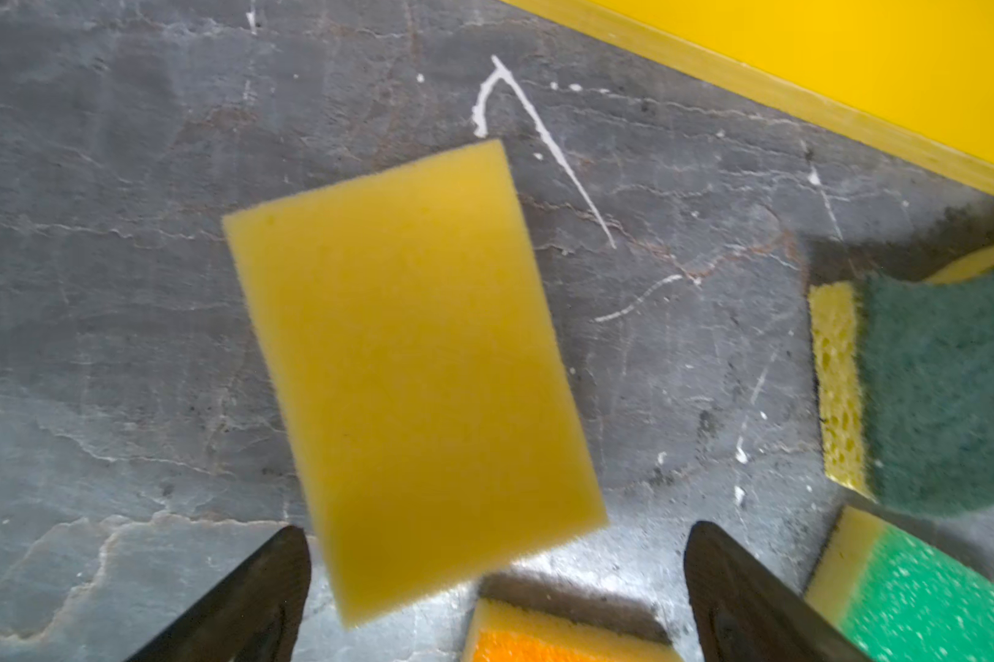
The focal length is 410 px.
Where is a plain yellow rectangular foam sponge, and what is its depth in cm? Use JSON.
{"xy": [391, 279], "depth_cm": 10.1}
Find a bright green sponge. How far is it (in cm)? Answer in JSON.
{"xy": [967, 643], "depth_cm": 12.5}
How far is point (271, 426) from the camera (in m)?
0.13
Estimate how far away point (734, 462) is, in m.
0.14
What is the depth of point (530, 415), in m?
0.10
